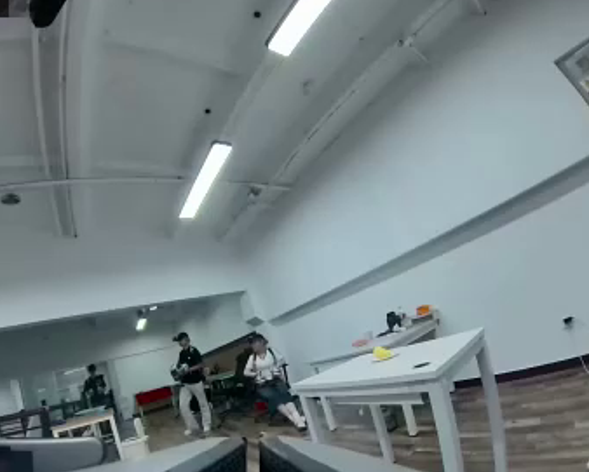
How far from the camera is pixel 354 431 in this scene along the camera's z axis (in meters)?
1.978

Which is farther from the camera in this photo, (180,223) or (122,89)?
(180,223)

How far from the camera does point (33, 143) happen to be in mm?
1934

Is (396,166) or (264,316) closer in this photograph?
(396,166)

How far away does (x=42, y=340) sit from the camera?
3642 mm

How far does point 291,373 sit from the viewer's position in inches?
158.72

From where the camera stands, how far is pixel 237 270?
15.143 ft

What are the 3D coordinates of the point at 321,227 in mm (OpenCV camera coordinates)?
(352, -116, 3526)

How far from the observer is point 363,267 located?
3049 millimetres

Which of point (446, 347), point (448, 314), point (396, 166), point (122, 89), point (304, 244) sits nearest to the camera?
point (446, 347)

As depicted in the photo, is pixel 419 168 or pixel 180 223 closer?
pixel 419 168

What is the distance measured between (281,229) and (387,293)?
1.891 m

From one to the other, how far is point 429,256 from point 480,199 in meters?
0.725

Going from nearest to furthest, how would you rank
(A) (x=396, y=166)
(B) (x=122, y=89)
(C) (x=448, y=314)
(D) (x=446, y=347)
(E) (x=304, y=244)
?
(D) (x=446, y=347) < (B) (x=122, y=89) < (C) (x=448, y=314) < (A) (x=396, y=166) < (E) (x=304, y=244)

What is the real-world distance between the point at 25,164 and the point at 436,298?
4.524 m

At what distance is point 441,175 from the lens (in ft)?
7.956

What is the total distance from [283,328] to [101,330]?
4.001 metres

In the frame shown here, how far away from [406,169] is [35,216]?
4623mm

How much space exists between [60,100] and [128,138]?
2.742ft

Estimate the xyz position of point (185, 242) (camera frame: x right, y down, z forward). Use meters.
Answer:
(-1.828, 0.068, 4.259)

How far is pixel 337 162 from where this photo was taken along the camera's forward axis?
3.340 meters

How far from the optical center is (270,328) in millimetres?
4276

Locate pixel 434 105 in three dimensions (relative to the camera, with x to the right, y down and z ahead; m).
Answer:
(1.342, -1.285, 2.446)
